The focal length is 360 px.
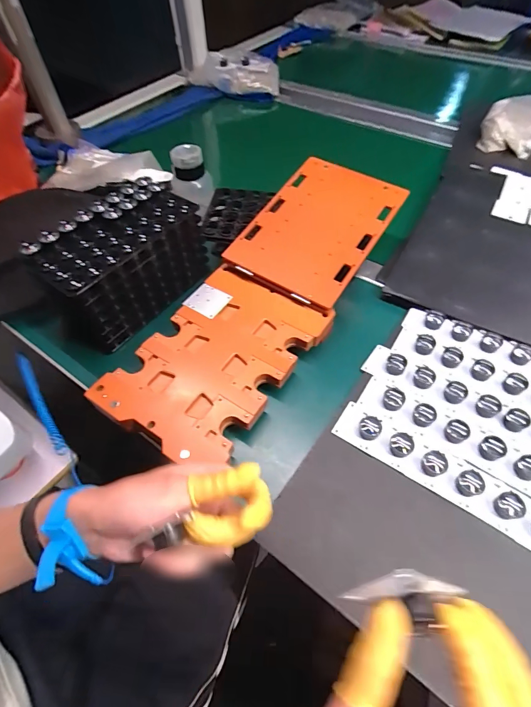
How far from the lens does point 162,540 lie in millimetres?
227

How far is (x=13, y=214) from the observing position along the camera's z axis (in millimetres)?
550

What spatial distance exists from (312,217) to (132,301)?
0.862 feet

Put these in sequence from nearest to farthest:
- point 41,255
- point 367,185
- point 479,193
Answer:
point 41,255 < point 367,185 < point 479,193

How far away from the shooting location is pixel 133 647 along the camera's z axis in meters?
0.374

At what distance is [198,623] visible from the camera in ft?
1.277

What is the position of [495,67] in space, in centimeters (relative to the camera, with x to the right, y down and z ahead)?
(68.4, -85.0, 105.7)

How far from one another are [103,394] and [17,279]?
0.751 feet

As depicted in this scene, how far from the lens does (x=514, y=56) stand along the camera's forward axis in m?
1.034

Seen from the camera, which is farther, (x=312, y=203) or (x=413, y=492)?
(x=312, y=203)

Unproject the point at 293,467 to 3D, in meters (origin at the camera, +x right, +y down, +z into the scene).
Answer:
(0.029, 0.116, 0.361)

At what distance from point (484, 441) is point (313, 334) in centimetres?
20.6

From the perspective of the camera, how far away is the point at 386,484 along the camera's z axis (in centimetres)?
34.5

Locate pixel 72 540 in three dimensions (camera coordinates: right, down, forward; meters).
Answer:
(-0.137, 0.133, 0.252)

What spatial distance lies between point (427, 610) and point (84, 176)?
29.94 inches

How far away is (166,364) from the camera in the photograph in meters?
0.401

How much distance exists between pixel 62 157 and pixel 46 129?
0.190 feet

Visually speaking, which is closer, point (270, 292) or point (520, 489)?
point (520, 489)

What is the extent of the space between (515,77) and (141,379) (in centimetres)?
139.1

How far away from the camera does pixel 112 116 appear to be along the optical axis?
82.6 cm

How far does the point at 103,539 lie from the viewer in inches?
9.97

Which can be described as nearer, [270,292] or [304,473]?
[304,473]

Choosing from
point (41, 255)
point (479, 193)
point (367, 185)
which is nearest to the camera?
point (41, 255)
